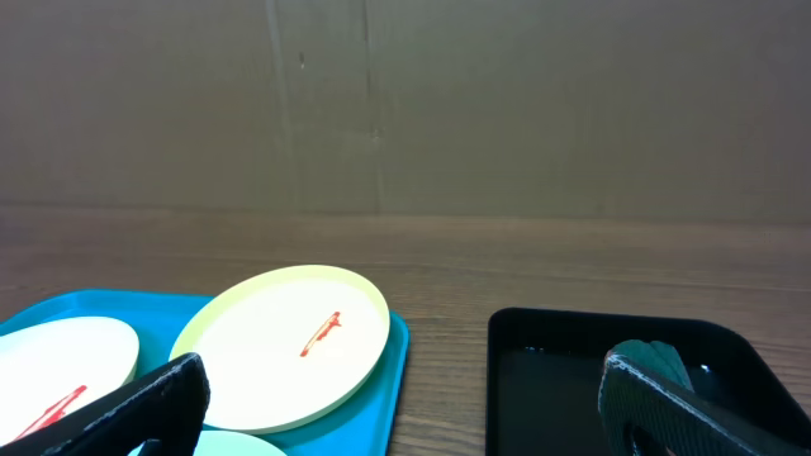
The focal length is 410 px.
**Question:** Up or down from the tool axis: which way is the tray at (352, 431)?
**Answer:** The gripper should go down.

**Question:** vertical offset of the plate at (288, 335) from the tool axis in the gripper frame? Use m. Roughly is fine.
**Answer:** You'd move 0.18 m down.

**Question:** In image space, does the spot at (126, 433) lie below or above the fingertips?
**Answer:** In the photo, the spot at (126, 433) is below the fingertips.

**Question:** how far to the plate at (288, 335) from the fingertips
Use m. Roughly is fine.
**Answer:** The plate at (288, 335) is 0.31 m away.

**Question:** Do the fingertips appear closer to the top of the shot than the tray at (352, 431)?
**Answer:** Yes.

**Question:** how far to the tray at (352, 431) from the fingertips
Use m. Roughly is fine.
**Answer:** The tray at (352, 431) is 0.23 m away.

